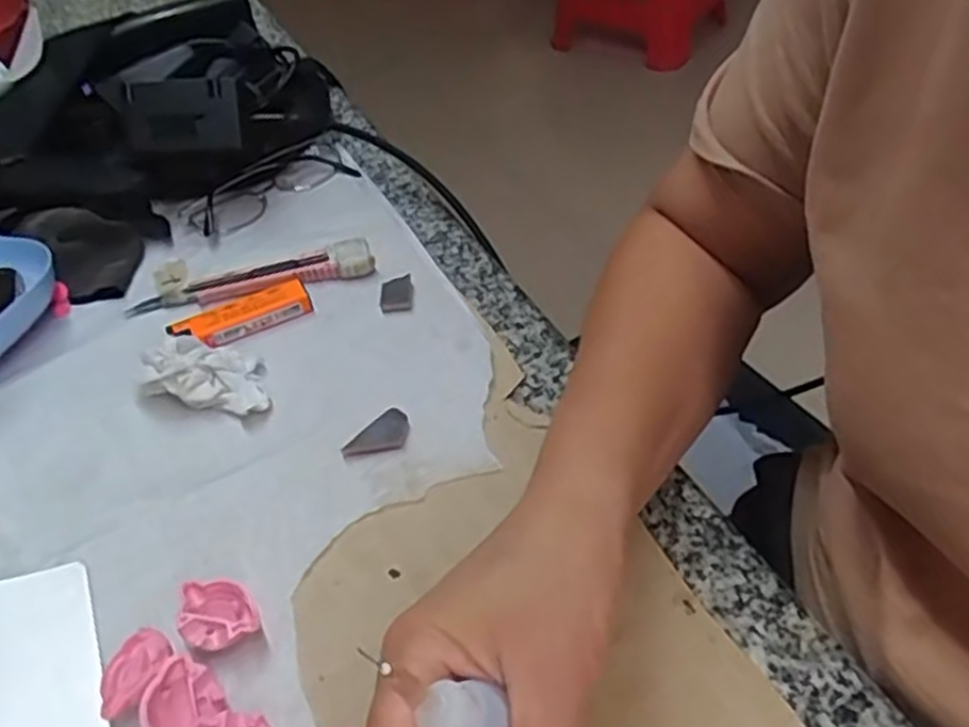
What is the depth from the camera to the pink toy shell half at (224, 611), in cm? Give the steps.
Edges: (177, 620), (261, 620)
Real span across the view ≈ 3.4 cm
Apparent span = 261 - 177 = 84 px
Focal length ≈ 800 px
Distance from the camera = focal length × real span / apparent span = 800 × 3.4 / 84 = 32.4 cm
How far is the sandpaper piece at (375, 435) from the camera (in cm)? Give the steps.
Edges: (345, 458), (403, 412)
Real span across the view ≈ 3.6 cm
Apparent span = √((403 - 345)² + (458 - 412)²) = 74 px
Distance from the camera = focal length × real span / apparent span = 800 × 3.6 / 74 = 38.9 cm
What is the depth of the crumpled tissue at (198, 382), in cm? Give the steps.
Edges: (142, 365), (270, 399)
Real span across the view ≈ 7.0 cm
Apparent span = √((270 - 142)² + (399 - 365)²) = 132 px
Distance from the camera = focal length × real span / apparent span = 800 × 7.0 / 132 = 42.4 cm
